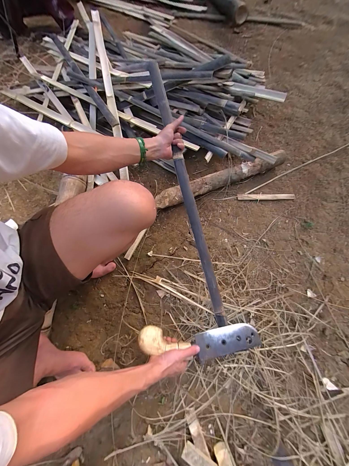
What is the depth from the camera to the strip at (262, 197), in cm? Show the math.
Edges: (236, 197), (295, 197)
Actual size parallel to the image plane ≈ 25.1 cm
Size in the image = 295 − 236 = 59 px
Focal length ≈ 170 px
Distance from the camera = focal length × actual size ÷ size in the image = 170 × 25.1 ÷ 59 = 72.3 cm
